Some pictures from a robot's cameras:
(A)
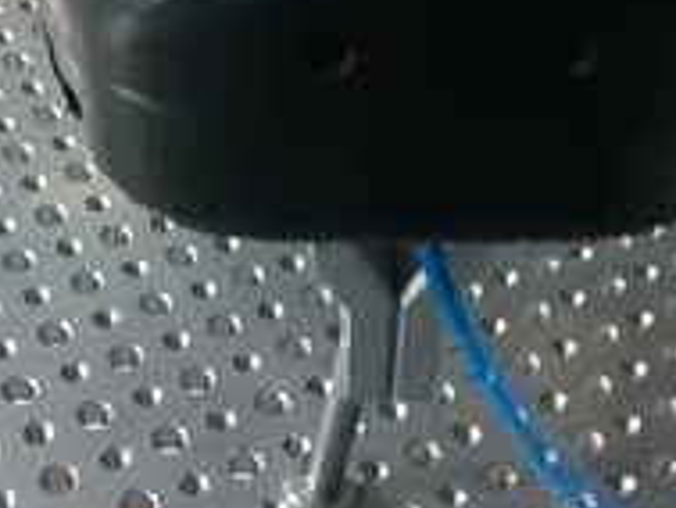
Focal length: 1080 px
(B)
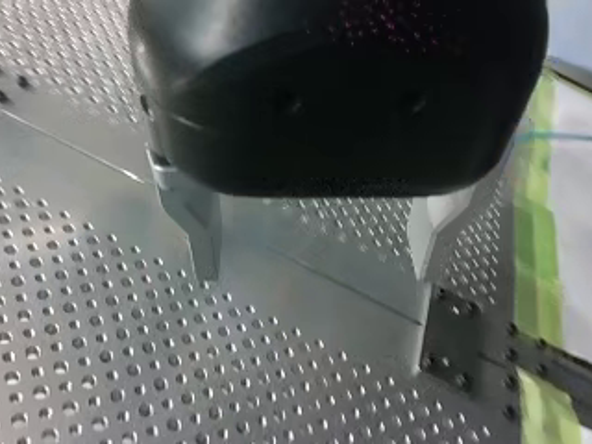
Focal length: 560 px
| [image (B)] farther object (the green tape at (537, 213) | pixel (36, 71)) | The green tape at (537, 213) |
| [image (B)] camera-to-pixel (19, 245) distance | 40 cm |
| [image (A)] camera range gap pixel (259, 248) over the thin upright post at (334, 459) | 7 cm |
